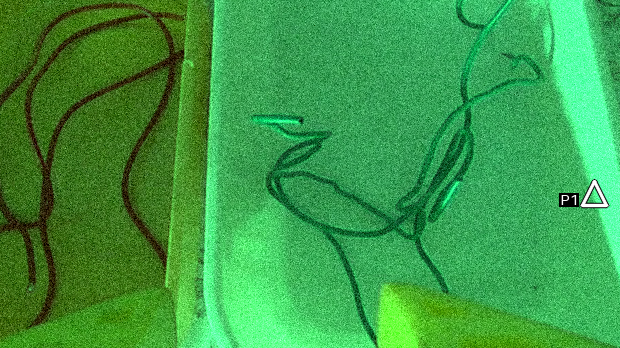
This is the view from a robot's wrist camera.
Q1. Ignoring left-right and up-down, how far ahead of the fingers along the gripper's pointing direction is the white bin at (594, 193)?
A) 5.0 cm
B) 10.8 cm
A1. B

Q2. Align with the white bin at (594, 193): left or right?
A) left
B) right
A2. B

